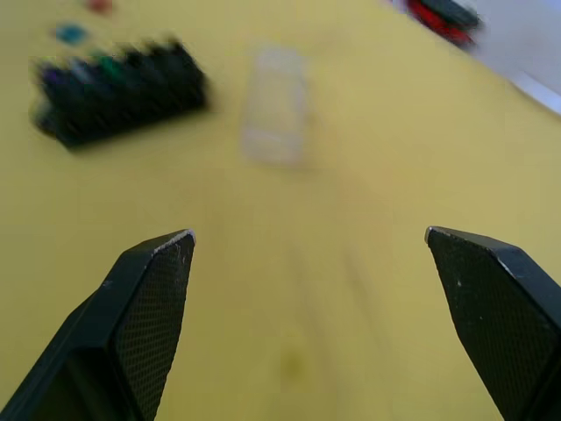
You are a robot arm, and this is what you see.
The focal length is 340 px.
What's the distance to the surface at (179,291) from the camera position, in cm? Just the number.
9.0
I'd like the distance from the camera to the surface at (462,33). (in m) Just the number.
0.417
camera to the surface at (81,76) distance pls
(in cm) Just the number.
20.1
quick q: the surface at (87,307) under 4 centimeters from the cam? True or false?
false
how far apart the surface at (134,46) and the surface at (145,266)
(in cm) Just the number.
26.0
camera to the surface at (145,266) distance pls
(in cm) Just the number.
7.0
